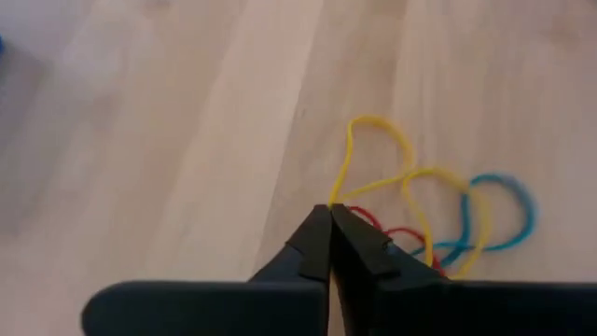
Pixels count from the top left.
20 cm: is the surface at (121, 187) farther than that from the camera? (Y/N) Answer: N
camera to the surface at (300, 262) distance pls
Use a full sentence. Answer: Measured from the camera, the surface at (300, 262) is 6.4 cm away.
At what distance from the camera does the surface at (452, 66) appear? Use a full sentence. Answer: The picture puts the surface at (452, 66) at a depth of 16.5 cm.
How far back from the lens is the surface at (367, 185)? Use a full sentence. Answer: Seen from the camera, the surface at (367, 185) lies at a depth of 14.1 cm.
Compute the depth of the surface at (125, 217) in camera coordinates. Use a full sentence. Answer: Along the camera's viewing axis, the surface at (125, 217) is 14.0 cm out.
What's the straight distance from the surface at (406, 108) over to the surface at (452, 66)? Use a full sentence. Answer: The Euclidean distance from the surface at (406, 108) to the surface at (452, 66) measures 3.9 cm.
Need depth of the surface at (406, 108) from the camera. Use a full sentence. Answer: The picture puts the surface at (406, 108) at a depth of 15.6 cm.
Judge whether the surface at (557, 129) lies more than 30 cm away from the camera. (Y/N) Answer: N
